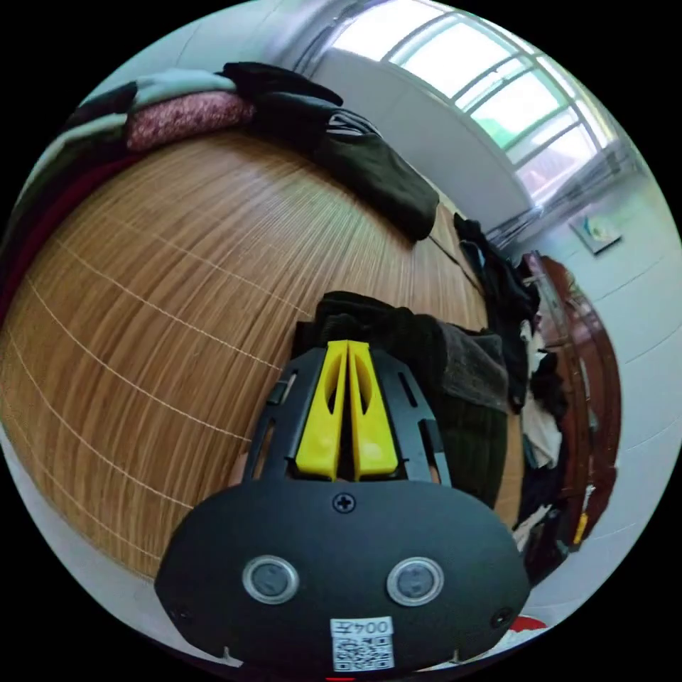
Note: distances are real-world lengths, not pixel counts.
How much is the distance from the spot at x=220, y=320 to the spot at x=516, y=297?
approx. 99.4 cm
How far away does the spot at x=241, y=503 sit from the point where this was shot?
approx. 4.3 cm
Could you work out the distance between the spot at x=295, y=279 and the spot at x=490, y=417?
approx. 32.1 cm
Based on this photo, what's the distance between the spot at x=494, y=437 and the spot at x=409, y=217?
approx. 49.6 cm
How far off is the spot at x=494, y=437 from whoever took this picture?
approx. 20.9 cm
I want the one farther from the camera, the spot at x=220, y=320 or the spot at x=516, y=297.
the spot at x=516, y=297
